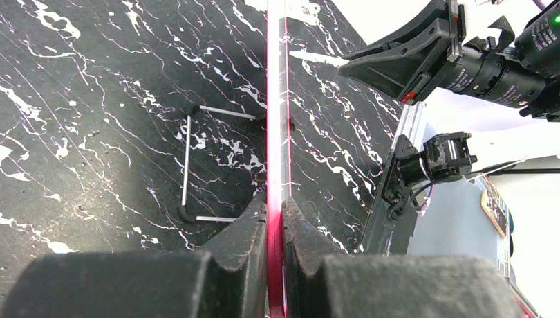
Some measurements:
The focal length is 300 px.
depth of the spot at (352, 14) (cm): 72.7
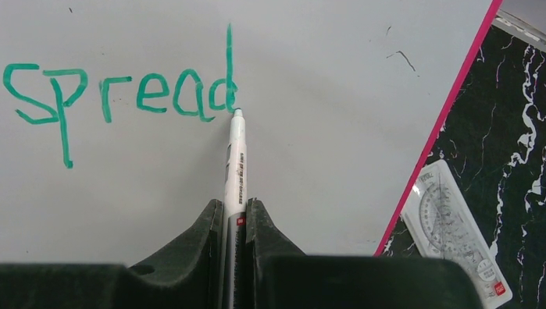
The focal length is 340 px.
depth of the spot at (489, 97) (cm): 45.0
